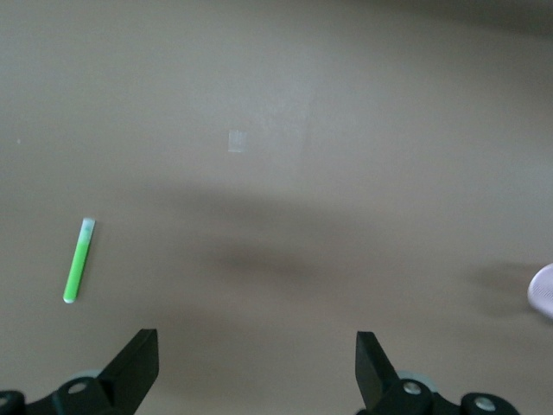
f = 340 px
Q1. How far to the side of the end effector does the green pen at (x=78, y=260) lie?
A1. The arm's lateral step to align the jaws with the green pen at (x=78, y=260) is 28.9 cm left.

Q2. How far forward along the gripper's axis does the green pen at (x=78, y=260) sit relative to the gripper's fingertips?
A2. The remaining forward travel before the fingers are even with the green pen at (x=78, y=260) is 32.6 cm.

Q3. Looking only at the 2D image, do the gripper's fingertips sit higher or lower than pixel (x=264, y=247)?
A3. The gripper's fingertips are lower in the 2D image.

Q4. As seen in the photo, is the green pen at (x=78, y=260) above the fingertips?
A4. Yes.

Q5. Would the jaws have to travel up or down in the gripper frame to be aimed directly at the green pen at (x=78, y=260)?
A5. To aim directly at the green pen at (x=78, y=260), the end effector must shift, in its own frame, down.

